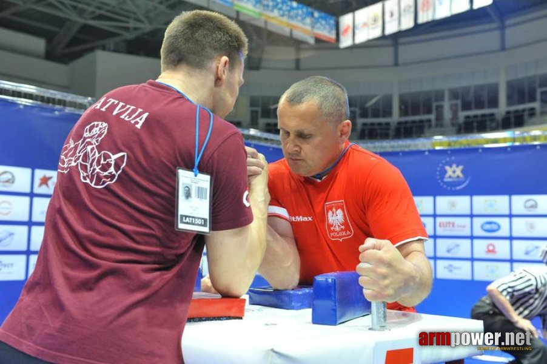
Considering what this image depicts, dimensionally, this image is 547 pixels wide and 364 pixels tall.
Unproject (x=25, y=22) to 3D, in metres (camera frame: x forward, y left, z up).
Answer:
(13.72, 6.94, 4.48)

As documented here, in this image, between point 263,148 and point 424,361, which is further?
point 263,148

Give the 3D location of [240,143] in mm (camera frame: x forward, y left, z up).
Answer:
(1063, 72, 84)

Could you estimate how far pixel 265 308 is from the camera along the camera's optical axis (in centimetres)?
130

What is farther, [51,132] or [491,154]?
[491,154]

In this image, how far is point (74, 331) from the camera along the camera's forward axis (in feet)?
2.87

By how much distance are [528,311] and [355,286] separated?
2.64 metres

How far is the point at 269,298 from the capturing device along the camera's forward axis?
133cm

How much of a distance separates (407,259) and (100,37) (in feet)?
50.1

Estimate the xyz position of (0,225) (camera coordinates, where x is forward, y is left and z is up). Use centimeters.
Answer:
(337, 187, -30)

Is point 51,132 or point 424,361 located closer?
point 424,361

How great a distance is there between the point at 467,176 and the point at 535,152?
2.11 feet

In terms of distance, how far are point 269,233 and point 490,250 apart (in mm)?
3894

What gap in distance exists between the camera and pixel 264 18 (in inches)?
289

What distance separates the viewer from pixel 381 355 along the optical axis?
34.2 inches

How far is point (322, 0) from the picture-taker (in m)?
13.4

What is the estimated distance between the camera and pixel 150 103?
41.0 inches

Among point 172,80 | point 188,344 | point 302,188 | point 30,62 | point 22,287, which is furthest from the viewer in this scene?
point 30,62

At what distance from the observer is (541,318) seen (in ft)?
11.5

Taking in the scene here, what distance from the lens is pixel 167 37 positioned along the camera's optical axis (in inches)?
49.1

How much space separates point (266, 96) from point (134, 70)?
14.6ft

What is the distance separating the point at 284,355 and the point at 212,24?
2.73 feet

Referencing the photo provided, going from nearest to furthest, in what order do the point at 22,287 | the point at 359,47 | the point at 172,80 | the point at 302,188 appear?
the point at 172,80
the point at 302,188
the point at 22,287
the point at 359,47
